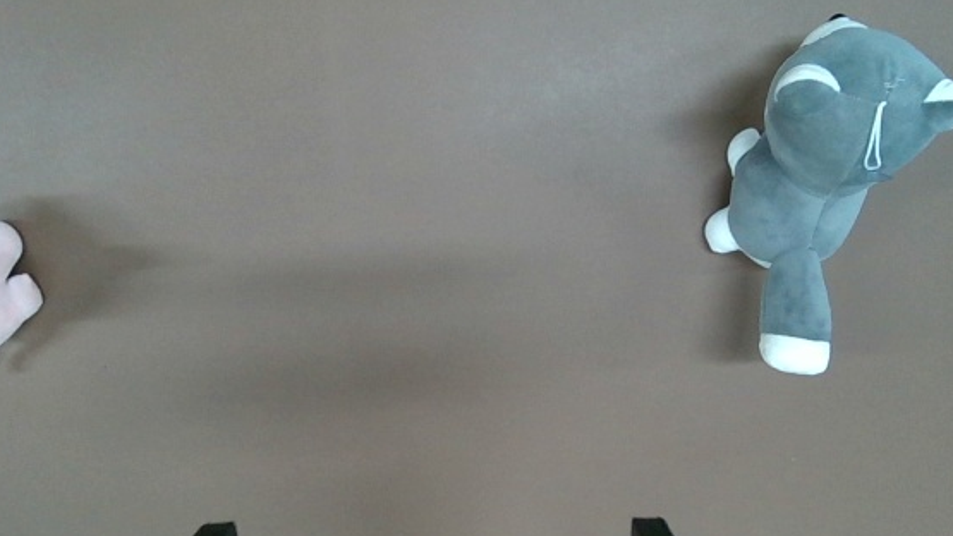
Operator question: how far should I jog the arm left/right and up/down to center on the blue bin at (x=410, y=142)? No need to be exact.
not visible
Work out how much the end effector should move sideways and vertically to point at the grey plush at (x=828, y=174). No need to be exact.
27 cm right, 10 cm up
